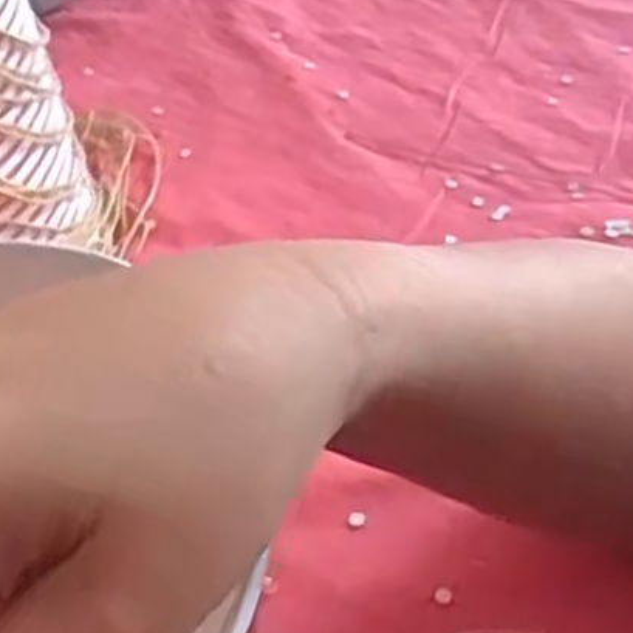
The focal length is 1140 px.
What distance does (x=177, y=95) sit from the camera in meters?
0.574

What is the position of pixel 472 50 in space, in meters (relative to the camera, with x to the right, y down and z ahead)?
(0.082, -0.139, 0.582)

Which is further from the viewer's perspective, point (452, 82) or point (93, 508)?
point (452, 82)

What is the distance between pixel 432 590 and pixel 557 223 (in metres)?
0.181

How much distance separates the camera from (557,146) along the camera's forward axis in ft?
1.722

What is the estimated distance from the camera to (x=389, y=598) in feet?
1.241

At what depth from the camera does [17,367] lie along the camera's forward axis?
17.7 cm

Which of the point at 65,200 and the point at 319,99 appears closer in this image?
the point at 65,200

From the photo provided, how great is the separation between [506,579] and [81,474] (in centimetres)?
23.5

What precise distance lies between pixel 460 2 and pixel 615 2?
8.4cm

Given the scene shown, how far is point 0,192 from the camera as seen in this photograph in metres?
0.396

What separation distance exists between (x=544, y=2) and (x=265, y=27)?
0.499ft

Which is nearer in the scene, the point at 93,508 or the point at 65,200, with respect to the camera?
the point at 93,508

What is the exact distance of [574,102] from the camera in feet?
1.790

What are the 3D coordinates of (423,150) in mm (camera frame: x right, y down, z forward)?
(50, -78, 531)

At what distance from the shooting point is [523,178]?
1.675 feet

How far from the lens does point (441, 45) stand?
1.930 ft

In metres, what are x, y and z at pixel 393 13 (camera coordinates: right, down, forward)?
(0.043, -0.168, 0.618)

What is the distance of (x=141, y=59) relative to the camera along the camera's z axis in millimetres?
590

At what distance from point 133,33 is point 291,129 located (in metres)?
0.127

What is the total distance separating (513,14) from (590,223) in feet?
0.564

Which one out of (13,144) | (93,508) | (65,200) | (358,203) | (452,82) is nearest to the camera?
(93,508)

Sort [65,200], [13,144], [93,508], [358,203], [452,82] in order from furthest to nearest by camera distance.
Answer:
[452,82] > [358,203] > [65,200] > [13,144] > [93,508]
